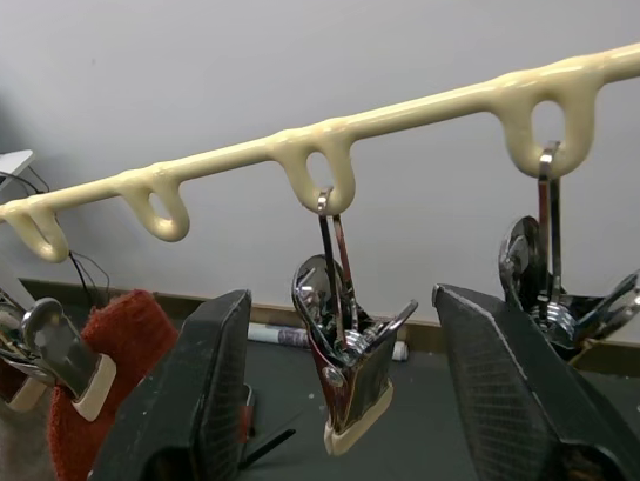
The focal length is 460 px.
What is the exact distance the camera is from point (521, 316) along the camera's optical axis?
81mm

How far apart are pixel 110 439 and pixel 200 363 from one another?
0.016 m

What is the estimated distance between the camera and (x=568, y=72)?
0.324 feet

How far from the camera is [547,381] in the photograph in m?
0.066

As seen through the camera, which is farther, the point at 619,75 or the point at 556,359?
the point at 619,75

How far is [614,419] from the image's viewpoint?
62 mm

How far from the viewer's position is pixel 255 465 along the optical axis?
889 millimetres

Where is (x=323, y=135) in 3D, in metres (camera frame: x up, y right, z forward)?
(0.026, 0.001, 0.118)

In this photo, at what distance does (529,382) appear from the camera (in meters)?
0.066

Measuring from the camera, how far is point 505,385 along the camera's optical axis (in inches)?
2.83

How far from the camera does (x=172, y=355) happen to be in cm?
7.5

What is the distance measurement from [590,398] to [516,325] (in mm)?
17

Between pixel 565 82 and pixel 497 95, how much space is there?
0.013 m

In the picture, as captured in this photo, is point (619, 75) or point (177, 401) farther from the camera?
point (619, 75)

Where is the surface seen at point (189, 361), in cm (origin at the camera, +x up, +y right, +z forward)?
(-1.9, -2.1, 7.2)
